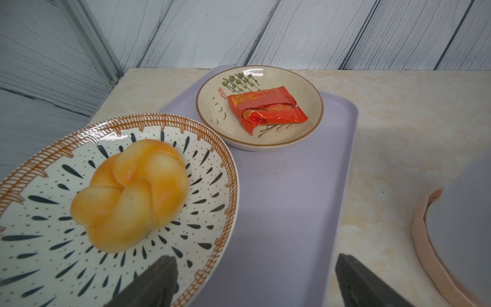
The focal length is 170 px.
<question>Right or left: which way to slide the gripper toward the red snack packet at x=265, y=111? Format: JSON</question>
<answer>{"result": "right"}</answer>
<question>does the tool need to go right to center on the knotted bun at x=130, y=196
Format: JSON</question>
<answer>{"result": false}</answer>
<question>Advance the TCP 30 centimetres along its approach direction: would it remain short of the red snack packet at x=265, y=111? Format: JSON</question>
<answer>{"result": false}</answer>
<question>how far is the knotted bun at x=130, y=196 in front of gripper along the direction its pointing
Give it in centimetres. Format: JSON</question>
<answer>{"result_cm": 5.3}</answer>
